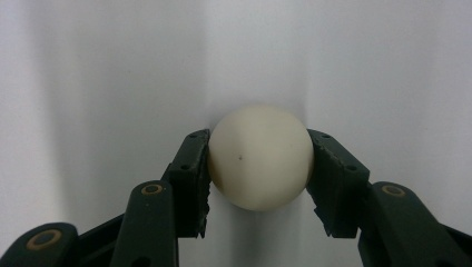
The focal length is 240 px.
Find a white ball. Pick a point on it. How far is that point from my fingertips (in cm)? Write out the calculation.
Where the fingertips would meet: at (256, 149), depth: about 11.4 cm
White ball: at (261, 158), depth: about 7.0 cm
Ahead = object depth - fingertip depth = 7.0 - 11.4 = -4.4 cm
Right of the fingertips: about -0.2 cm
Down from the fingertips: about 0.0 cm
Straight-line distance = sqrt(ahead^2 + right^2 + down^2) = sqrt((-4.4)^2 + (-0.2)^2 + 0.0^2) = 4.4 cm
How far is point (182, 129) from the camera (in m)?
0.115
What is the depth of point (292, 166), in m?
0.072
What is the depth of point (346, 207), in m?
0.070
